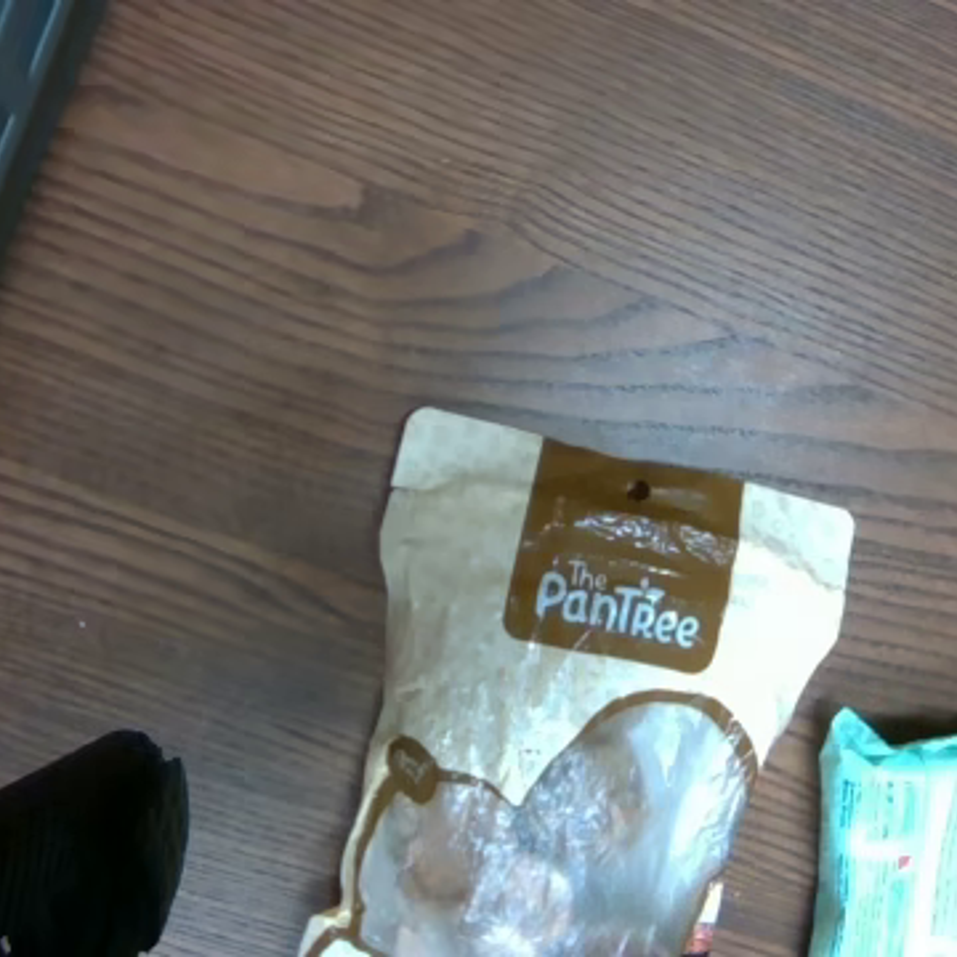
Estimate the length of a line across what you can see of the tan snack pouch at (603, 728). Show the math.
Real size ~ 12.8 cm
Edge pixels: (382, 685), (763, 760)
Apparent size = sqrt((763 - 382)**2 + (760 - 685)**2) = 388 px
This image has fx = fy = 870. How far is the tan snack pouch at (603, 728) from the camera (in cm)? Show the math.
Distance = focal length * real size / apparent size = 870 * 12.8 / 388 = 28.7 cm
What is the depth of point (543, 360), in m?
0.29
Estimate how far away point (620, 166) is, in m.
0.29
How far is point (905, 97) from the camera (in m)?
0.30
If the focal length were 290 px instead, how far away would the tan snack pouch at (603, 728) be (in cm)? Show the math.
Distance = focal length * real size / apparent size = 290 * 12.8 / 388 = 9.6 cm
